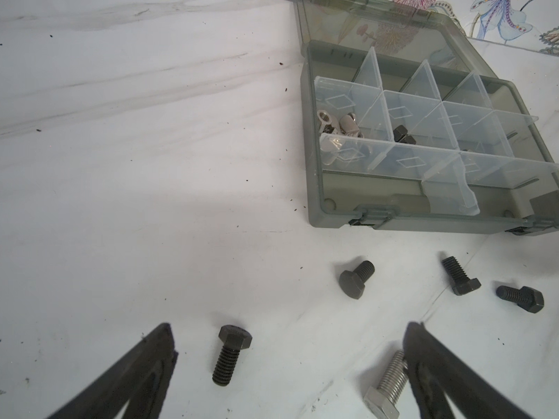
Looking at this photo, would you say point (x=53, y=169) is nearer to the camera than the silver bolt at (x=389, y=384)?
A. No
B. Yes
A.
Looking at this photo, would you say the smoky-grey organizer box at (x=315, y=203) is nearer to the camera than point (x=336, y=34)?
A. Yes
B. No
A.
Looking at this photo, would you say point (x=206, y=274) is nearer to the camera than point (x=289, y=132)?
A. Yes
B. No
A.
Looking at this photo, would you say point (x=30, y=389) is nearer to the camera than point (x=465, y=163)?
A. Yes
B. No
A.
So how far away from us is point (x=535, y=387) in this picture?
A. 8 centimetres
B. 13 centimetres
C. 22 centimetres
C.
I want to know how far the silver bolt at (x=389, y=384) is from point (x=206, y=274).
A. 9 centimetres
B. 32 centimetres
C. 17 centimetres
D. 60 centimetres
C.
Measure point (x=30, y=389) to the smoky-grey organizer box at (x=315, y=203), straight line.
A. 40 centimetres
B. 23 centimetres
B.
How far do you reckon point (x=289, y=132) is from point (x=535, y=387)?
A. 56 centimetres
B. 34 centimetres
B.
